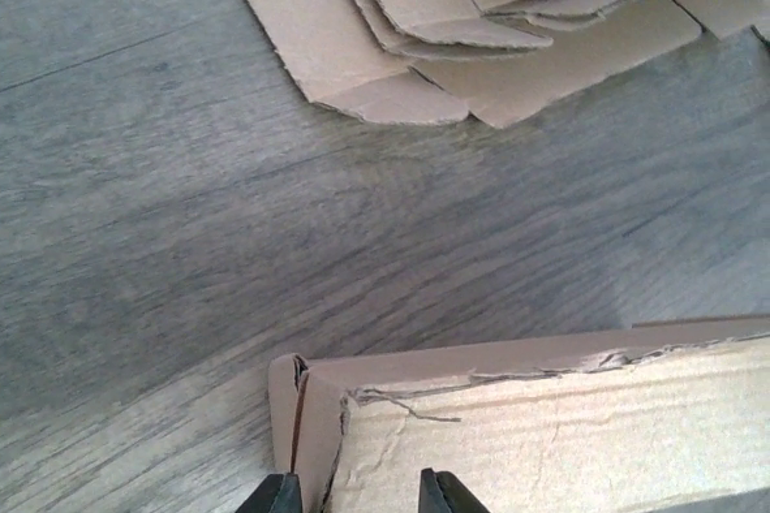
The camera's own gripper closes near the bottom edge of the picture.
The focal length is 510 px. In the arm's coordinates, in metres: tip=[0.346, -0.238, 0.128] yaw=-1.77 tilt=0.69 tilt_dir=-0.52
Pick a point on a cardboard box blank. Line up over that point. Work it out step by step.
Cardboard box blank: at (601, 426)
Where the gripper would land: (336, 489)
Gap right in the image ~ 0.073 m
Gap up in the image ~ 0.014 m
Image right, in the arm's axes = (cos(yaw), sin(yaw)) = (cos(-1.77), sin(-1.77)) = (-0.198, -0.980)
Image up, in the arm's axes = (-sin(yaw), cos(yaw)) = (0.980, -0.198)
Move = gap right * image right + gap up * image up = 0.073 * (-0.198, -0.980) + 0.014 * (0.980, -0.198) = (-0.001, -0.074) m
Target = tip + move = (0.346, -0.238) + (-0.001, -0.074) = (0.345, -0.312) m
Length of the move = sqrt((-0.001)**2 + (-0.074)**2) = 0.074 m
Lined up already (within 0.02 m)? 0.074 >= 0.02, so no
